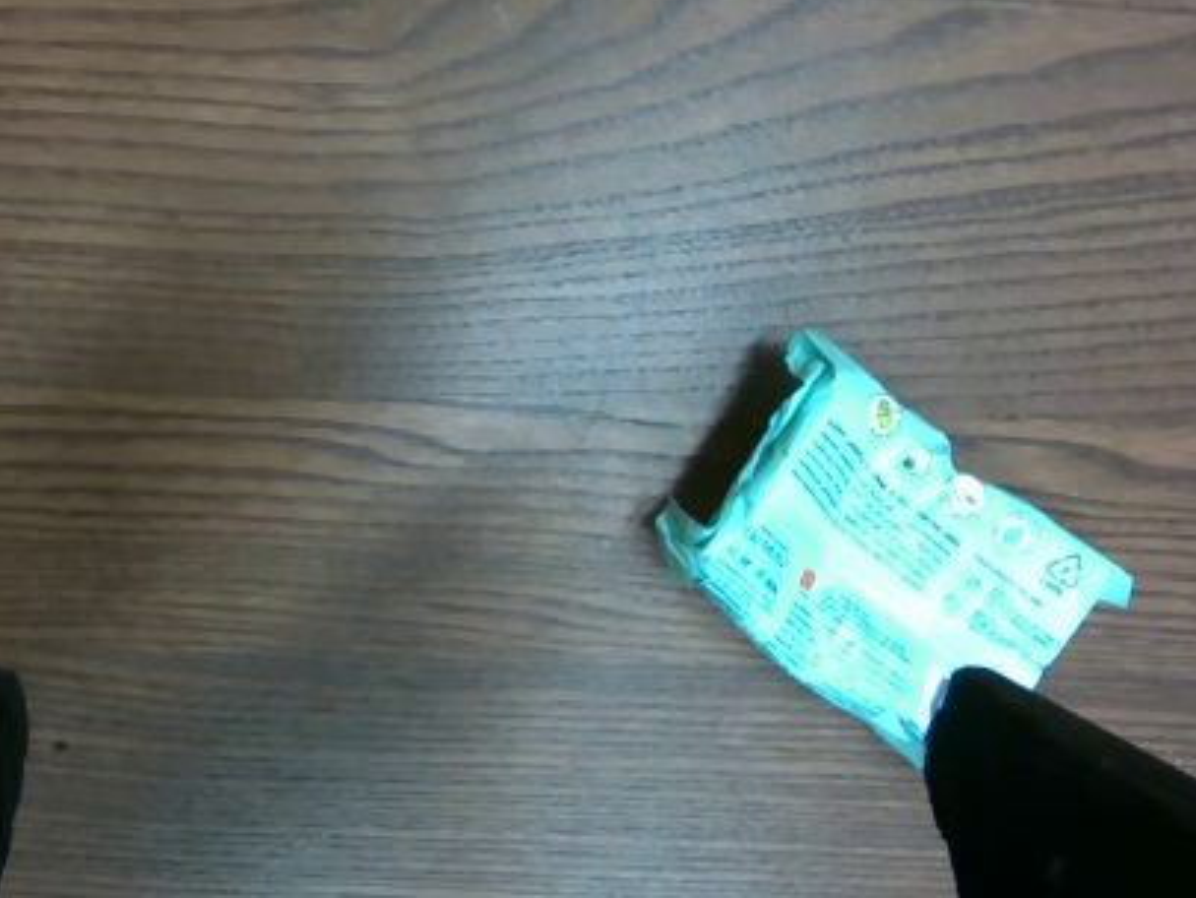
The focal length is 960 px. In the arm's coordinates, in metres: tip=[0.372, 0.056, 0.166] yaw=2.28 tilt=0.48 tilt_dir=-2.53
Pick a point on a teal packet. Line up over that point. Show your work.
Teal packet: pixel (887, 568)
Spot straight below the gripper: (433, 506)
Offset right in the image ≈ 0.119 m
Offset up in the image ≈ -0.014 m
Image right, in the arm's axes = (cos(yaw), sin(yaw)) = (cos(2.28), sin(2.28)) = (-0.651, 0.759)
Image up, in the arm's axes = (-sin(yaw), cos(yaw)) = (-0.759, -0.651)
Move = offset right × image right + offset up × image up = 0.119 × (-0.651, 0.759) + (-0.014) × (-0.759, -0.651) = (-0.067, 0.099) m
Goal = tip + move = (0.372, 0.056) + (-0.067, 0.099) = (0.305, 0.155) m
Distance to move = √((-0.067)² + 0.099²) = 0.120 m
Already lined up (within 0.02 m)? 0.120 ≥ 0.02, so no
